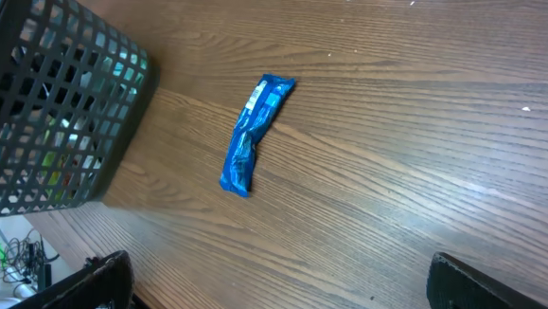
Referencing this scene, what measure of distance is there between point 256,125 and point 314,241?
0.591ft

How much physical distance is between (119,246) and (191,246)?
191 mm

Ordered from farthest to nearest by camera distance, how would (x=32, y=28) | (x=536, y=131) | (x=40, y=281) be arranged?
(x=40, y=281) → (x=32, y=28) → (x=536, y=131)

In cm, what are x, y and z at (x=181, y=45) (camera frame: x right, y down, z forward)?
(-18.4, -21.5, 61.1)

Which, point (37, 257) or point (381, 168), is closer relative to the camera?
point (381, 168)

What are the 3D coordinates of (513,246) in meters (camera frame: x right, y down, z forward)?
(0.238, 0.092, 0.298)

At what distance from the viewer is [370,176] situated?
1.247 feet

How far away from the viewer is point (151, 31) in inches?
26.39

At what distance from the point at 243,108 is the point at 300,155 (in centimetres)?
11.6

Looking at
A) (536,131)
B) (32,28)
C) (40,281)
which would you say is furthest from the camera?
(40,281)

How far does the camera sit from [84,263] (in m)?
0.643

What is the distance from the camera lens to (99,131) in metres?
0.580

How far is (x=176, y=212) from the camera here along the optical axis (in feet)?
1.757

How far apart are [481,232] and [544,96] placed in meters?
0.153

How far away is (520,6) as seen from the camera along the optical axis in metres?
0.332

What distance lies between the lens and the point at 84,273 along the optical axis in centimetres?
7.6

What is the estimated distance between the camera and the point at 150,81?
2.021ft

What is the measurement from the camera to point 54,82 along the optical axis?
18.77 inches

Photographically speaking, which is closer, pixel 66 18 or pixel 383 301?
pixel 383 301

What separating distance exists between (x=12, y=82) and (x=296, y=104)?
399 mm

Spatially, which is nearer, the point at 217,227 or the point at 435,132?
the point at 435,132

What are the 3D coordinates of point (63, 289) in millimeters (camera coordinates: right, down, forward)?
(-47, 30, 69)

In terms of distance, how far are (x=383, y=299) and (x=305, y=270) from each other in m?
0.101
